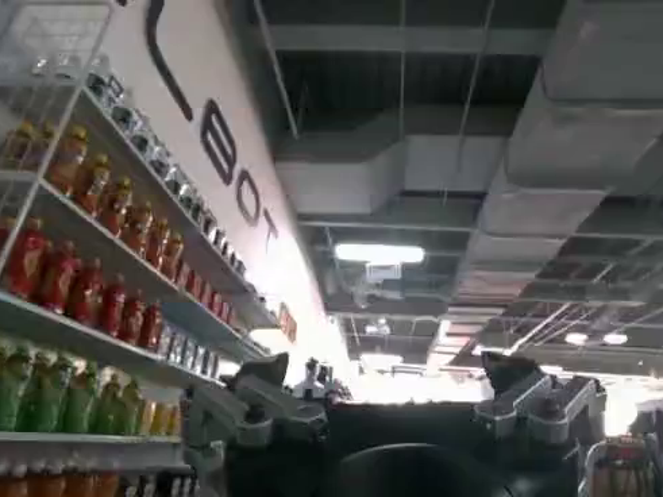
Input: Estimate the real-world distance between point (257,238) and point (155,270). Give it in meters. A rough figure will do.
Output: About 0.24 m.
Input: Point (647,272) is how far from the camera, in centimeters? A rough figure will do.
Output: About 53 cm.
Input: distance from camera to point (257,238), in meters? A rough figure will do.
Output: About 0.43 m.
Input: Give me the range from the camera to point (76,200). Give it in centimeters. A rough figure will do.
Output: About 15 cm.
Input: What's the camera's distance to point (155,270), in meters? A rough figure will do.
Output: About 0.19 m.
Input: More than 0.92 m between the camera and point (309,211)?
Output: No.
